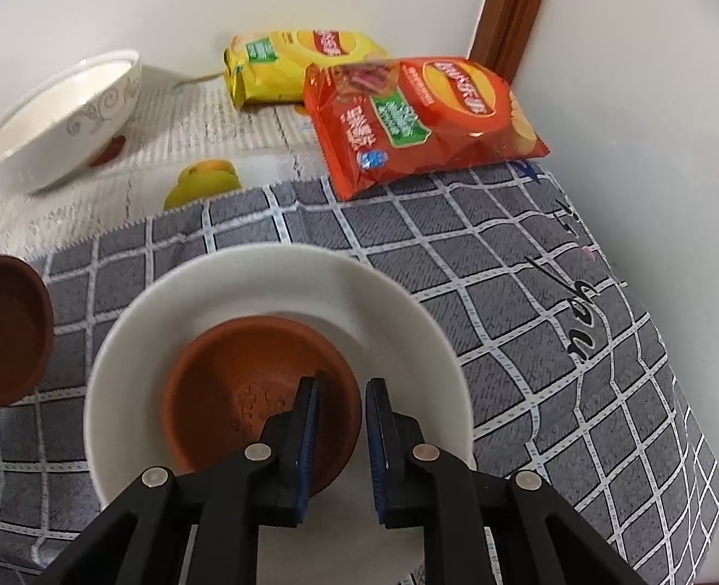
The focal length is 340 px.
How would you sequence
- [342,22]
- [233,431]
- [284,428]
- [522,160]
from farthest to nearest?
[342,22] → [522,160] → [233,431] → [284,428]

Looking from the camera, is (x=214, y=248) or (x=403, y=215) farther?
(x=403, y=215)

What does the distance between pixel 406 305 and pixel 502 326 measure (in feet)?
0.289

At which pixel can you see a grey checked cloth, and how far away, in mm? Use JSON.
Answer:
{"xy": [526, 270], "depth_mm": 199}

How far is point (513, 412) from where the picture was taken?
0.139 meters

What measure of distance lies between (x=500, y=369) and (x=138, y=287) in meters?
0.196

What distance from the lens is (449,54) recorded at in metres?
0.394

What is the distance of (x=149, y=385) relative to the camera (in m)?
0.097

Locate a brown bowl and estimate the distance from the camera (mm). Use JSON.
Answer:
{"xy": [238, 361], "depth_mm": 111}

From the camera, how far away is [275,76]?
0.237 meters

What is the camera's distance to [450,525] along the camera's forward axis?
47mm

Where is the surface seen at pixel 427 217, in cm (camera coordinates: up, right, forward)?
(5.0, 4.6, 21.9)

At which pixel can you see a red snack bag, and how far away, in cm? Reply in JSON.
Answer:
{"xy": [423, 116], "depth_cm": 20.1}

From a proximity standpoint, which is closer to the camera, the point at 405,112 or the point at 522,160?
the point at 405,112

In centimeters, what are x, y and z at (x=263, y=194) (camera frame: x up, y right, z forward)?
(6.1, -5.9, 19.7)

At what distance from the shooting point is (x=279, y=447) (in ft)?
0.236

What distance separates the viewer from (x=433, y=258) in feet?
0.642

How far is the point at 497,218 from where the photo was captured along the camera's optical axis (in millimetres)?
225

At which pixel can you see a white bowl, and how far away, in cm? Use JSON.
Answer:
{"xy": [390, 302], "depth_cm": 11.6}

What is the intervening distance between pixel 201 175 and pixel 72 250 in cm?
10.5
